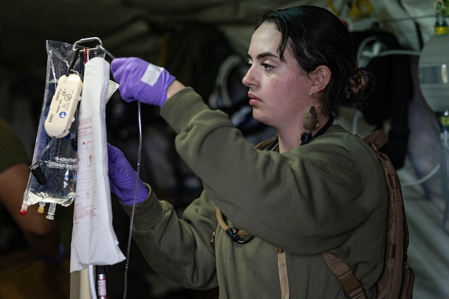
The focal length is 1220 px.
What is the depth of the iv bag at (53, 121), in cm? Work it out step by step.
Edge pixels: (72, 45), (46, 217)
Actual size ≈ 30.9 cm
Size in pixels = √((72 − 46)² + (217 − 45)²) = 174 px
Distance = focal length × actual size ÷ size in pixels = 1220 × 30.9 ÷ 174 = 216.7 cm
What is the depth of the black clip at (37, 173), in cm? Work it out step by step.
Edge pixels: (32, 164), (45, 184)
Actual size ≈ 4.1 cm
Size in pixels = √((45 − 32)² + (184 − 164)²) = 24 px
Distance = focal length × actual size ÷ size in pixels = 1220 × 4.1 ÷ 24 = 208.4 cm
